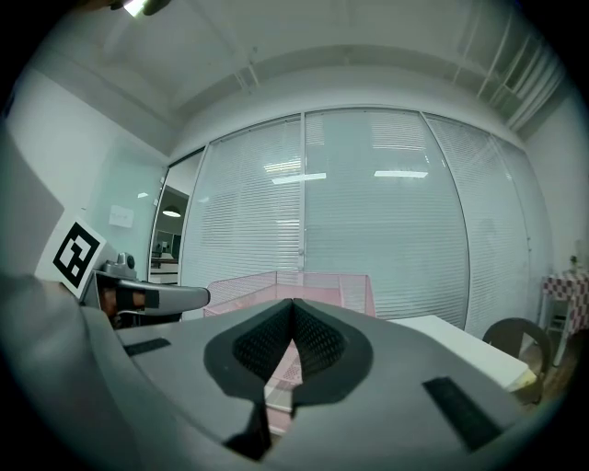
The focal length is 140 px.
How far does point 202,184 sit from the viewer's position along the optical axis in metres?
1.144

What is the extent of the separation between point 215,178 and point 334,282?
4.166 ft

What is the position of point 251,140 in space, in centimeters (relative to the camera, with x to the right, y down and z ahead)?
(-39.6, -84.2, 110.1)

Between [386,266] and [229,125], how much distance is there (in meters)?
1.924

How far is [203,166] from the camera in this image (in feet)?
3.953

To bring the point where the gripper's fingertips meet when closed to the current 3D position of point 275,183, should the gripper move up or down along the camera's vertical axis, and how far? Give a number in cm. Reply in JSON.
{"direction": "up", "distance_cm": 39.4}

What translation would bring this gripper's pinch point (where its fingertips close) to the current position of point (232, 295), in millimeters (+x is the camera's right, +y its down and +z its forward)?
(-126, 82, 159)

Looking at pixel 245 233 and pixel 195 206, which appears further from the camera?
pixel 195 206

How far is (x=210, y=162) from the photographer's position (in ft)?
3.909

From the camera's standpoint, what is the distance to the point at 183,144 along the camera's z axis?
4.792 ft

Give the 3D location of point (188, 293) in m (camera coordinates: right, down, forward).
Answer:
(-0.119, 0.069, 0.125)

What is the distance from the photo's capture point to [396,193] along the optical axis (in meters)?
0.703

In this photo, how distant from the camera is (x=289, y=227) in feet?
2.753

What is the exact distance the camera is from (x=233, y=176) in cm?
105.4

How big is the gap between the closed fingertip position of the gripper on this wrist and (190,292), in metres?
0.114

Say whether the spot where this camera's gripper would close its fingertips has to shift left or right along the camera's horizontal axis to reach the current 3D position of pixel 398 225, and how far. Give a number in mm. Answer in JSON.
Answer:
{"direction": "right", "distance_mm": 581}

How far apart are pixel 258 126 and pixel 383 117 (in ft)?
3.658

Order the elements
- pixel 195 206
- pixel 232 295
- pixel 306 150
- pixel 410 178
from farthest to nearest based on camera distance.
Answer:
pixel 195 206, pixel 306 150, pixel 410 178, pixel 232 295

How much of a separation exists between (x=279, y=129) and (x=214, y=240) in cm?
107.8

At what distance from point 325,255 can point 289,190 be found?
1.546 ft

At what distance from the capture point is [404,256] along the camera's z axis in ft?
2.076

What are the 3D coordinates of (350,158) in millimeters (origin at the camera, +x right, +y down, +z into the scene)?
(365, -489, 820)

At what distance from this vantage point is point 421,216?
0.637m

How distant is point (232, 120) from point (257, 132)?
52.6 cm

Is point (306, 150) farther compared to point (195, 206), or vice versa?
point (195, 206)

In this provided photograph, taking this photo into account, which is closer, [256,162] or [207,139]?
[256,162]

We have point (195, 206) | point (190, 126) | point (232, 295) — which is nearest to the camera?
point (232, 295)
